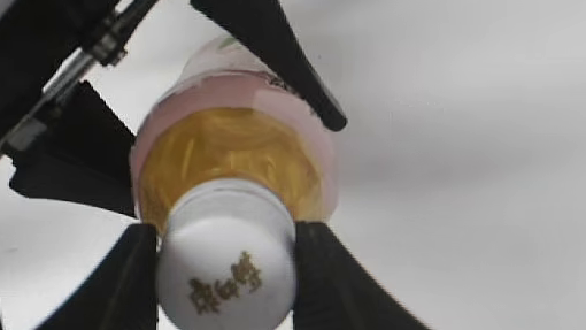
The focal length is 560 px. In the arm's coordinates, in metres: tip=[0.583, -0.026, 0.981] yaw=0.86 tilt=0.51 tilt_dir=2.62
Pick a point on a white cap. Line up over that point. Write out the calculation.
White cap: at (225, 277)
Going straight down, the gripper lands at: (227, 266)
Offset right in the image ≈ 0.000 m
Offset up in the image ≈ -0.001 m
Image right, in the arm's axes = (cos(yaw), sin(yaw)) = (cos(0.86), sin(0.86)) = (0.652, 0.758)
Image up, in the arm's axes = (-sin(yaw), cos(yaw)) = (-0.758, 0.652)
Move = offset right × image right + offset up × image up = 0.000 × (0.652, 0.758) + (-0.001) × (-0.758, 0.652) = (0.001, -0.001) m
Goal = tip + move = (0.583, -0.026) + (0.001, -0.001) = (0.584, -0.027) m
Distance to move = √(0.001² + (-0.001)²) = 0.001 m
Lined up already (within 0.02 m)? 0.001 < 0.02, so yes
